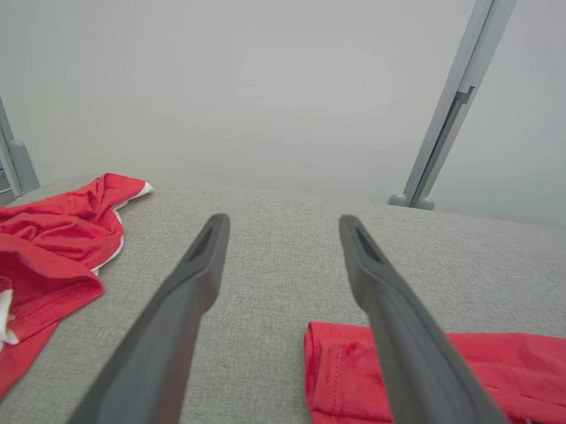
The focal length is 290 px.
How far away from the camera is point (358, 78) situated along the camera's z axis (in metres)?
0.56

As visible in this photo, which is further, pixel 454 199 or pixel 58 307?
pixel 454 199

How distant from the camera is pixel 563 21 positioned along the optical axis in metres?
0.46

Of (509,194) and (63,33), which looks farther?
(509,194)

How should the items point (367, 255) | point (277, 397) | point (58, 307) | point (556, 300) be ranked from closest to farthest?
point (367, 255) < point (277, 397) < point (58, 307) < point (556, 300)

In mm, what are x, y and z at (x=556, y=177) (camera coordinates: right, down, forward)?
(637, -80, 625)

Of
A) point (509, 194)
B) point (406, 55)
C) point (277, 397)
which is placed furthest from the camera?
point (509, 194)

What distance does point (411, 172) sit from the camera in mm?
656

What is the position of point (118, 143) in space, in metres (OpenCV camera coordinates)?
(-0.392, -0.163, 0.683)

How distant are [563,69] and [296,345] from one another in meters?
0.72

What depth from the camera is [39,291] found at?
209 millimetres

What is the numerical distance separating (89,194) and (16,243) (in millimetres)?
112

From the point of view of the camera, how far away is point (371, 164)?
0.65 m

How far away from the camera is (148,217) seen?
12.53 inches

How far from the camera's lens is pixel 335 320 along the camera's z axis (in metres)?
0.22

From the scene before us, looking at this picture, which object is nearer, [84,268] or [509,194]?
[84,268]

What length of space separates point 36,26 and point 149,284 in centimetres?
65.7

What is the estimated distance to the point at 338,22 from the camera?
0.51 m

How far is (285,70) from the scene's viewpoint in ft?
1.84

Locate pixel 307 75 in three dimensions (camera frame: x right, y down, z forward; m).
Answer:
(0.048, -0.272, 0.561)

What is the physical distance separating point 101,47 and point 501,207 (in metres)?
0.97

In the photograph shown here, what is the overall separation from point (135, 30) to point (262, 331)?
0.61 metres

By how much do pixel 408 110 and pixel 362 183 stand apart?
189mm
